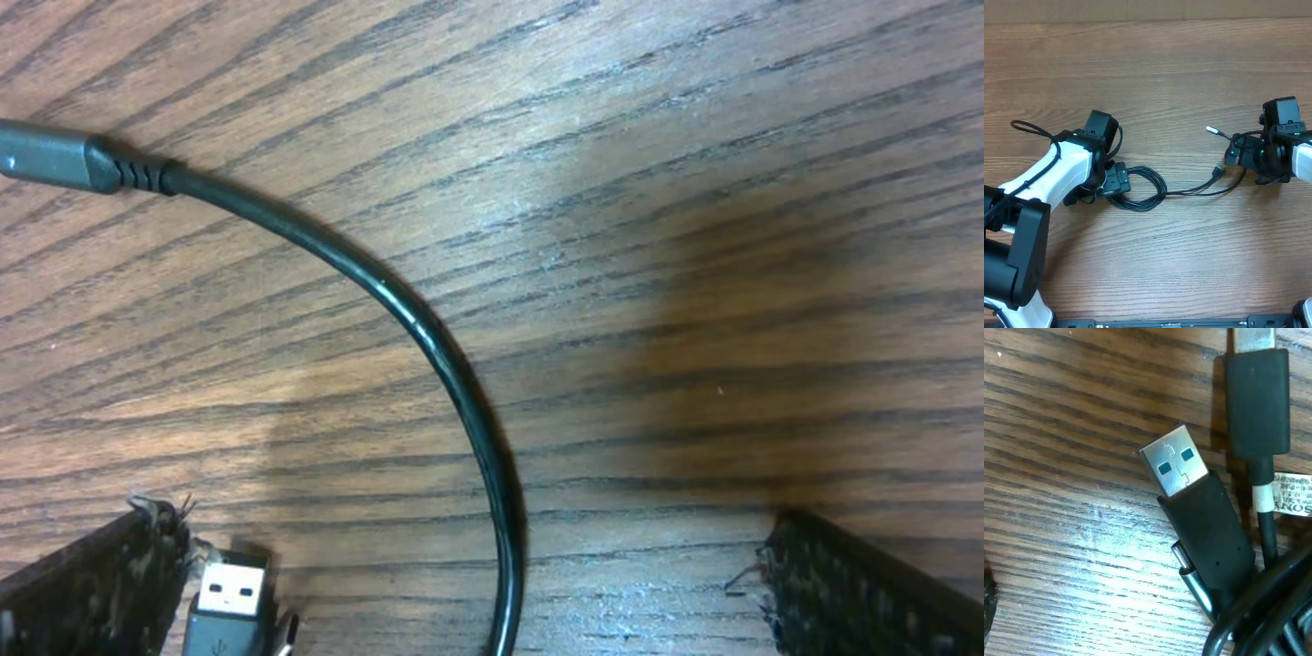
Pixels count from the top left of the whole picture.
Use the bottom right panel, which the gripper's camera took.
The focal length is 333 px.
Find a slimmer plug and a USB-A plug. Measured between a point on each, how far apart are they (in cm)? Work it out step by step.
Slimmer plug: at (1257, 385), depth: about 6.9 cm
USB-A plug: at (1181, 472), depth: about 7.6 cm
Offset in the image plane: about 2.4 cm
Depth offset = 7.6 - 6.9 = 0.7 cm
Straight-line distance = sqrt(offset in the image plane^2 + depth offset^2) = sqrt(2.4^2 + 0.7^2) = 2.5 cm
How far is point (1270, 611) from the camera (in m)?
0.080
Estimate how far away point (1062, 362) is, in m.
0.072
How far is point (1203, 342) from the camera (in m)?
0.070
